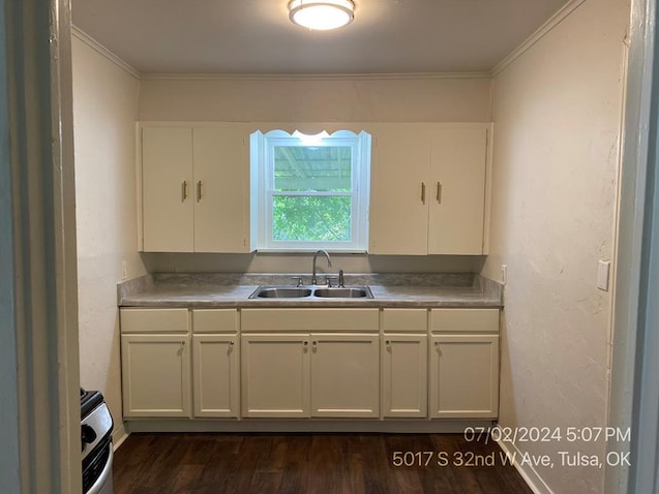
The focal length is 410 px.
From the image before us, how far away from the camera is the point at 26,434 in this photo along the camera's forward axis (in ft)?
1.59

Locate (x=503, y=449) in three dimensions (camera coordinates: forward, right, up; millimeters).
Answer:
(2509, 1071, -1246)

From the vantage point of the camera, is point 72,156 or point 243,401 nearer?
point 72,156

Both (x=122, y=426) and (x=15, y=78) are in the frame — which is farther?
(x=122, y=426)

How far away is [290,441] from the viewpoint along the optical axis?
2593 millimetres

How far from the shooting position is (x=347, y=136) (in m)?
3.18

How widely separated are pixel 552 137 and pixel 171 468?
2.70 metres

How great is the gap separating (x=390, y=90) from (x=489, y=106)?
0.70 meters

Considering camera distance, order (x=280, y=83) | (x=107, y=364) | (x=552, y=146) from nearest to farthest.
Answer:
(x=552, y=146), (x=107, y=364), (x=280, y=83)

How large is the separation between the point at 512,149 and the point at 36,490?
2613 mm

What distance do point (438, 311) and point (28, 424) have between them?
2376 millimetres

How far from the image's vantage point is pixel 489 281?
277cm

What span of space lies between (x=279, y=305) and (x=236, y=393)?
632 mm

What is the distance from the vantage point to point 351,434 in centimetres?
267

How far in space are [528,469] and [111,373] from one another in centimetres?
247

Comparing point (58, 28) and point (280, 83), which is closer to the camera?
point (58, 28)

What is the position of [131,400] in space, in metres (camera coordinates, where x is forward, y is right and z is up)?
(2.61, -1.27, -0.99)

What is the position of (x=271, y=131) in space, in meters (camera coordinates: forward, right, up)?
(3.09, -0.44, 0.88)

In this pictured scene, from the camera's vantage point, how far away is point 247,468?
2.31m

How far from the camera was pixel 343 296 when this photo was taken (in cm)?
306

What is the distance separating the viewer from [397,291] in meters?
2.88

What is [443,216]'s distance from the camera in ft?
9.33

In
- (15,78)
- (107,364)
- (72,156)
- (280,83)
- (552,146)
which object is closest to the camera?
(15,78)
